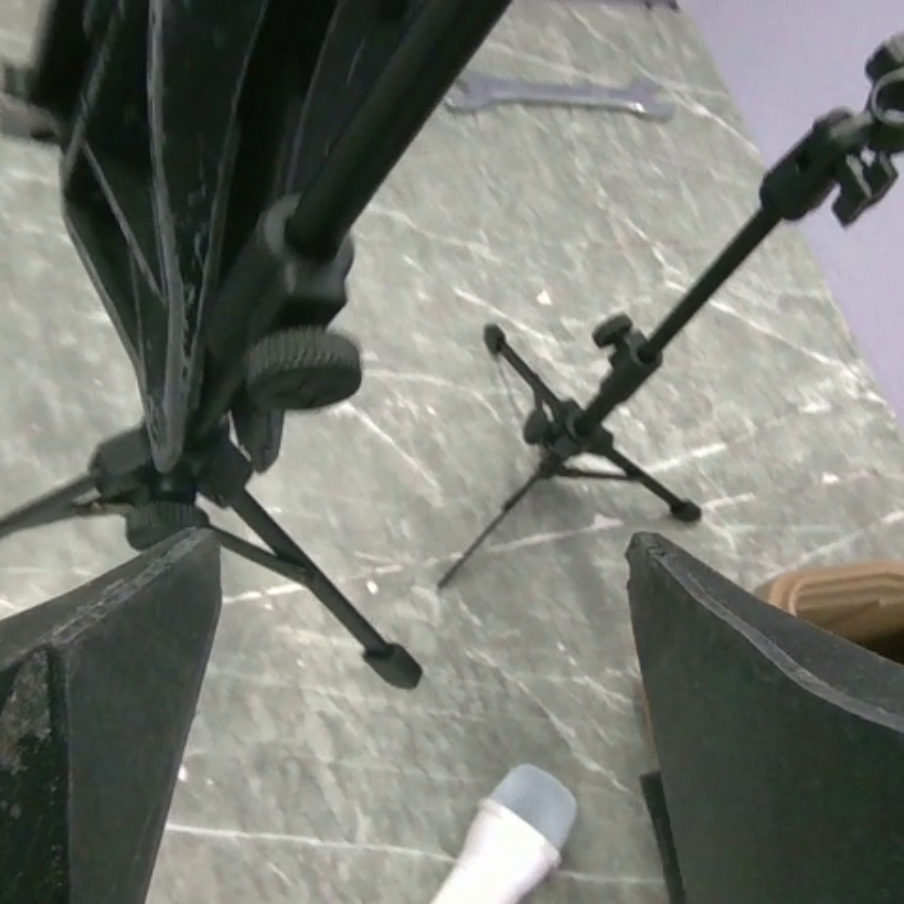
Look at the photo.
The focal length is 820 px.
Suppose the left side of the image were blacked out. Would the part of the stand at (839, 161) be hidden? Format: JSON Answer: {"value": "no"}
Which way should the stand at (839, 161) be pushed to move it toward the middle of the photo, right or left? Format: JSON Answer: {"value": "left"}
